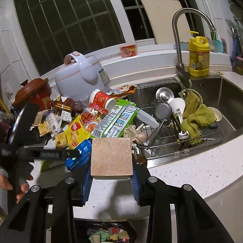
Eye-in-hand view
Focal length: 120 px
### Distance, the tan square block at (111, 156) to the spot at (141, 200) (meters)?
0.045 meters

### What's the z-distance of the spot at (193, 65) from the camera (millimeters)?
470 millimeters

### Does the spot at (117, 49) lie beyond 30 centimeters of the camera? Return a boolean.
true

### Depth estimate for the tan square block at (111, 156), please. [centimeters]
9.5 centimeters

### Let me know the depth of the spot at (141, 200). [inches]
2.4 inches

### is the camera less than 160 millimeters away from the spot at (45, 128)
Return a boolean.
false

